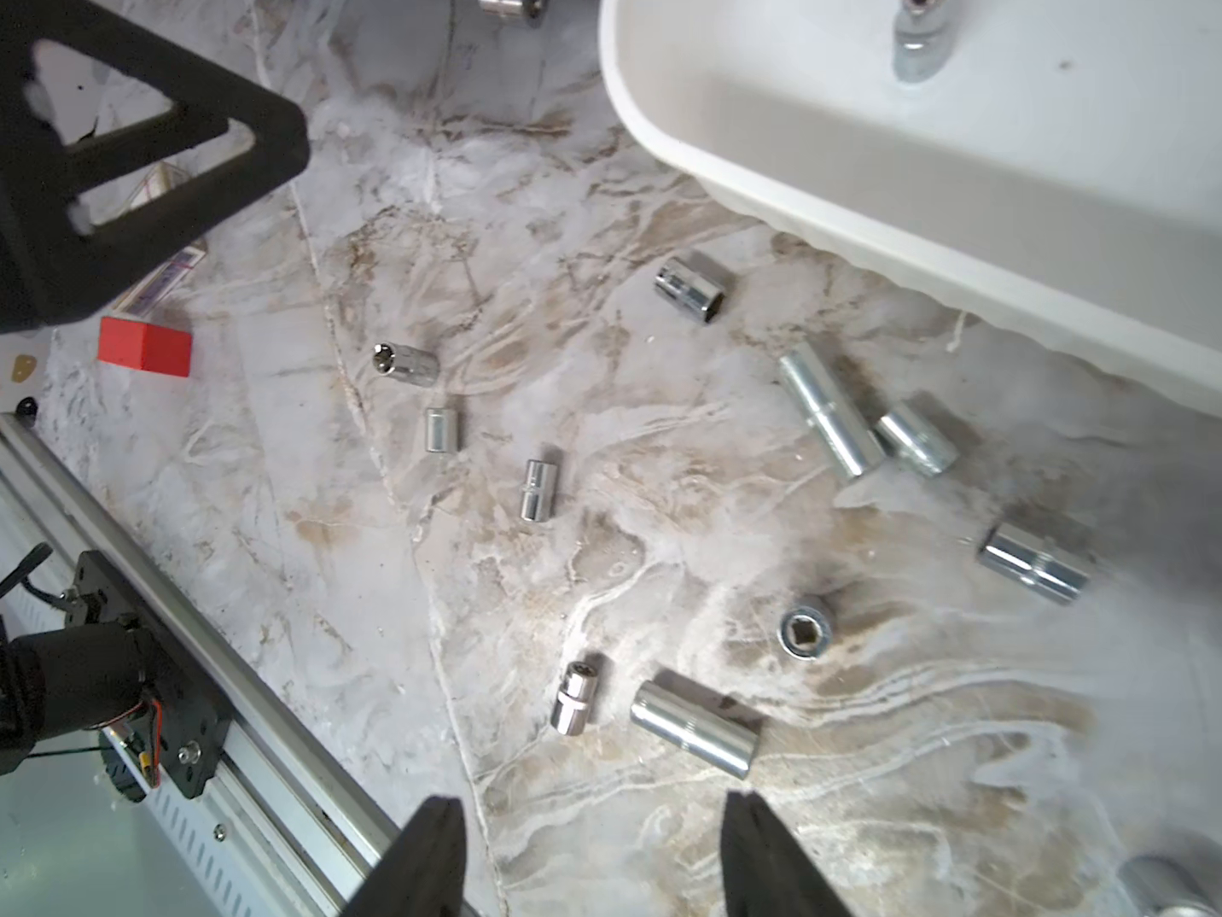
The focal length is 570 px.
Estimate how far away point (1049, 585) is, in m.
0.168
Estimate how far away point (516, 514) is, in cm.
27.1
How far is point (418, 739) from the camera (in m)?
0.298
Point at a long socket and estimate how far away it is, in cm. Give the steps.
Pixel: (695, 729)
Edges: (633, 700), (752, 757)
Apparent size = sqrt((752 - 633)^2 + (757 - 700)^2) = 132 px
True size: about 4.7 cm
Distance from the camera = focal length * true size / apparent size = 570 * 4.7 / 132 = 20.3 cm
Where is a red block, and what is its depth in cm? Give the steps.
Pixel: (155, 348)
Edges: (99, 338), (191, 355)
Apparent size = sqrt((191 - 99)^2 + (355 - 338)^2) = 94 px
True size: about 6.0 cm
Distance from the camera = focal length * true size / apparent size = 570 * 6.0 / 94 = 36.4 cm
